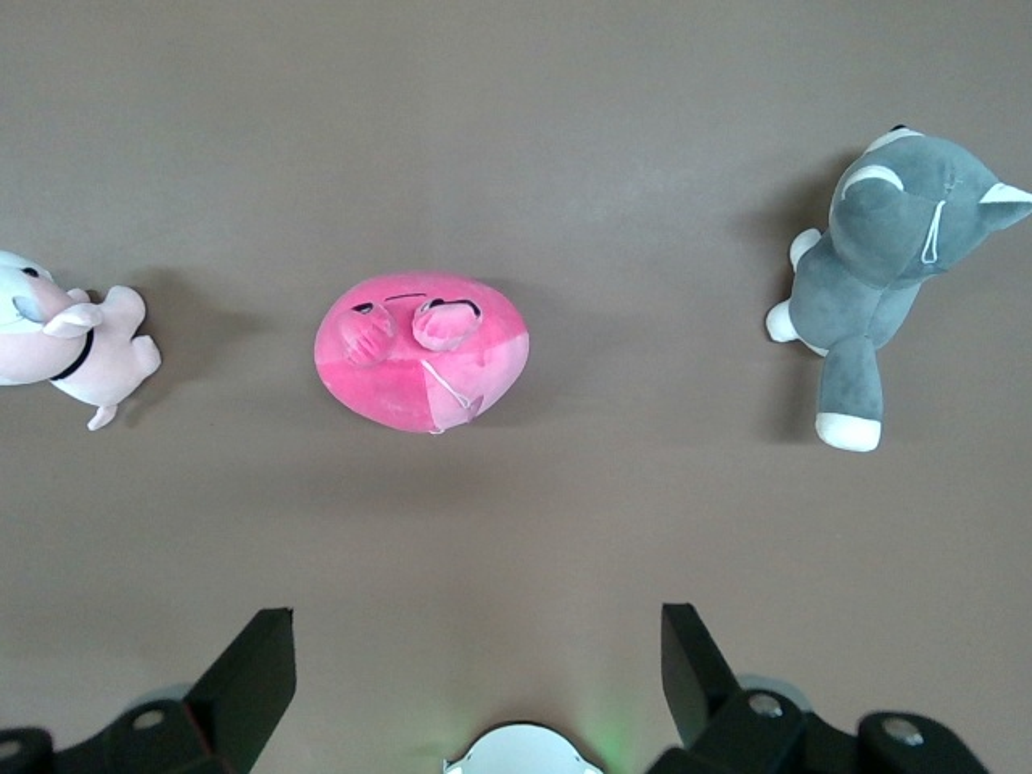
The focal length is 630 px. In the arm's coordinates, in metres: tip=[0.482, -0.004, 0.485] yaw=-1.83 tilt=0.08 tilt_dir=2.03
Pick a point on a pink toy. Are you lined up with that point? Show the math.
Pink toy: at (421, 350)
Where the gripper would land: (532, 368)
Offset right in the picture: about -0.082 m
Offset up in the picture: about 0.036 m
Picture right, in the arm's axes = (cos(yaw), sin(yaw)) = (cos(-1.83), sin(-1.83)) = (-0.256, -0.967)
Picture up, in the arm's axes = (-sin(yaw), cos(yaw)) = (0.967, -0.256)
Move = offset right * picture right + offset up * picture up = -0.082 * (-0.256, -0.967) + 0.036 * (0.967, -0.256) = (0.056, 0.070) m
Goal = tip + move = (0.482, -0.004) + (0.056, 0.070) = (0.538, 0.066) m
Length of the move = sqrt(0.056^2 + 0.070^2) = 0.090 m
Lined up (within 0.02 m)? 0.090 >= 0.02, so no
